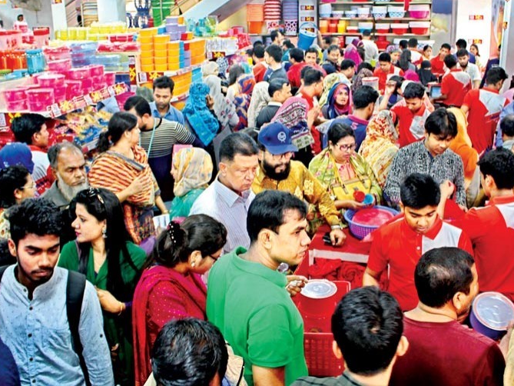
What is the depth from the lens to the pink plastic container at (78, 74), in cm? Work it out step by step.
Edges: (66, 75), (90, 72)
True size across the view ≈ 26.0 cm
Size in pixels = √((90 - 66)² + (75 - 72)²) = 24 px
Focal length ≈ 560 px
Depth = focal length × true size / size in pixels = 560 × 26.0 / 24 = 606.7 cm
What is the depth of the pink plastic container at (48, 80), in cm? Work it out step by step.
Edges: (35, 80), (64, 80)
True size across the view ≈ 27.9 cm
Size in pixels = 64 - 35 = 29 px
Depth = focal length × true size / size in pixels = 560 × 27.9 / 29 = 538.8 cm
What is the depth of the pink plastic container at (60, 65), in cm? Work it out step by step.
Edges: (46, 69), (71, 66)
True size across the view ≈ 29.8 cm
Size in pixels = √((71 - 46)² + (69 - 66)²) = 25 px
Depth = focal length × true size / size in pixels = 560 × 29.8 / 25 = 667.5 cm
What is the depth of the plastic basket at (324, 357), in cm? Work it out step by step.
Edges: (324, 332), (324, 376)
True size across the view ≈ 20.7 cm
Size in pixels = 376 - 332 = 44 px
Depth = focal length × true size / size in pixels = 560 × 20.7 / 44 = 263.5 cm
